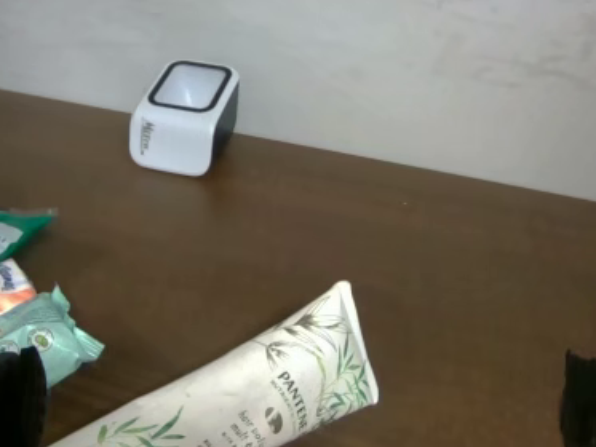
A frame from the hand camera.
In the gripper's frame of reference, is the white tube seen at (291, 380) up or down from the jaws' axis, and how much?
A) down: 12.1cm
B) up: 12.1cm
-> A) down: 12.1cm
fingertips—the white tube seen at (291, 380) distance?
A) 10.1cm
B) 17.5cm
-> B) 17.5cm
